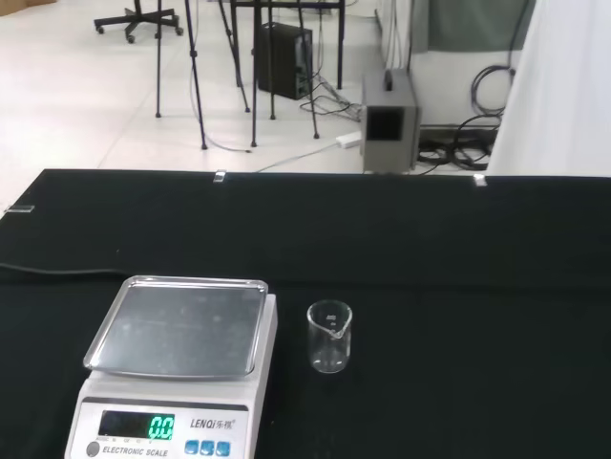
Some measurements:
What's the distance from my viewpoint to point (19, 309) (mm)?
804 millimeters
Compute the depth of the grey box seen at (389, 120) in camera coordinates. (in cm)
232.8 centimeters
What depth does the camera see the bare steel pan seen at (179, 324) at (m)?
0.677 meters
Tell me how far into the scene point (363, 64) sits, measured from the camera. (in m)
3.704 meters
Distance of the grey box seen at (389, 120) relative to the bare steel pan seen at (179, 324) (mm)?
1802 millimeters
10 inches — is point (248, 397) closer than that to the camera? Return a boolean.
false
